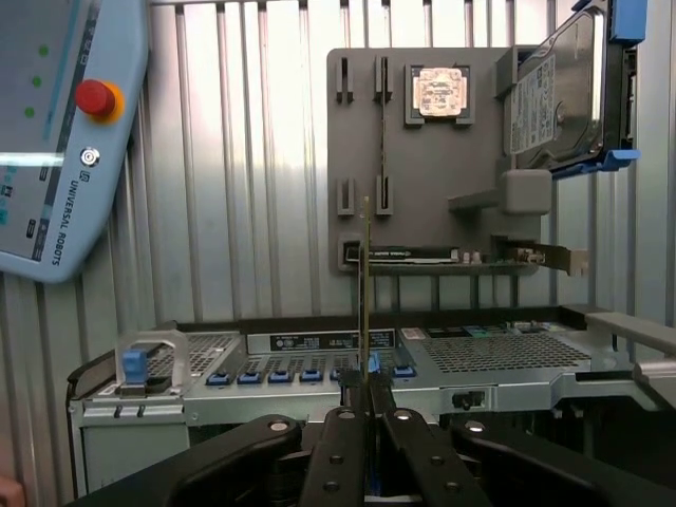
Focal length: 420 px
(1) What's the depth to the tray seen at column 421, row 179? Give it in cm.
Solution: 40.0 cm.
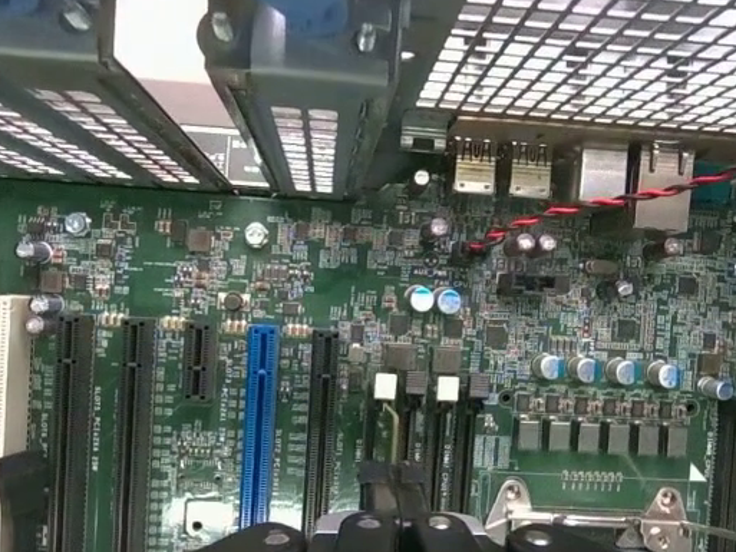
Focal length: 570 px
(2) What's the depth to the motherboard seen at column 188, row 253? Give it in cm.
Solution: 18.7 cm.
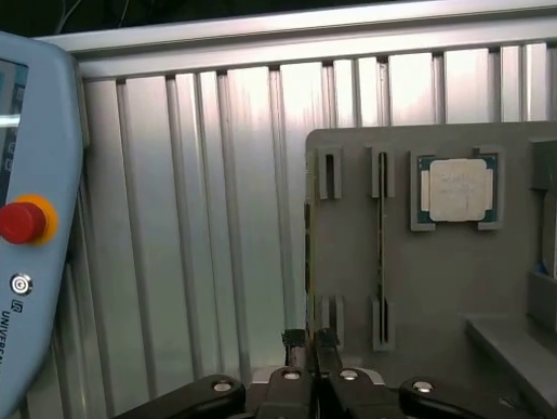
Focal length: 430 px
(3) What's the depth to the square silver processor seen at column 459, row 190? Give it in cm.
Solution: 29.6 cm.
